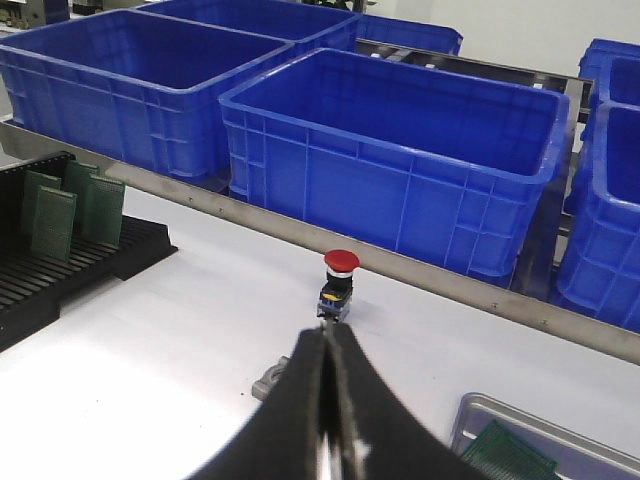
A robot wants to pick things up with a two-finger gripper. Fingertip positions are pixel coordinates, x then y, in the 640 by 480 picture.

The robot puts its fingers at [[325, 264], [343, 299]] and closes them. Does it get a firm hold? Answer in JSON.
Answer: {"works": true}

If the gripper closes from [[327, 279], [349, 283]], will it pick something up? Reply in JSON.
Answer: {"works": false, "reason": "too_narrow"}

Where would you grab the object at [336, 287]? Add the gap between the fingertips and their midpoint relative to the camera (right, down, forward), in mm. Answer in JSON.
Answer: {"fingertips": [[312, 277], [364, 286]], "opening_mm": 58, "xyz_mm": [24, 59, 544]}

